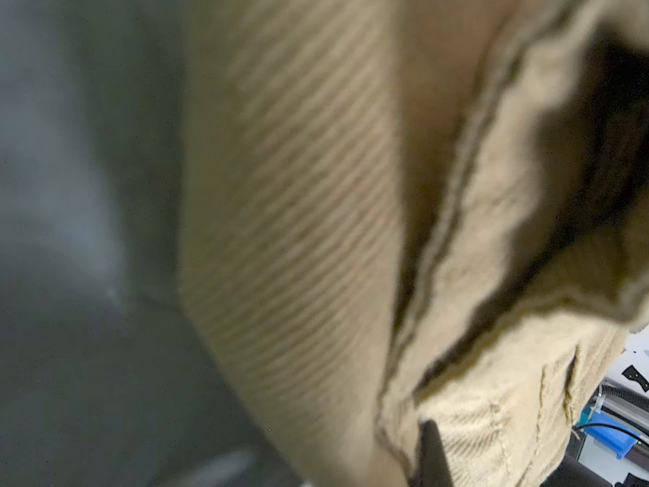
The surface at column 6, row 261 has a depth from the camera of 4.4 cm.
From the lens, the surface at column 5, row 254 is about 4.3 cm away.
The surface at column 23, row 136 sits 4.1 cm from the camera.
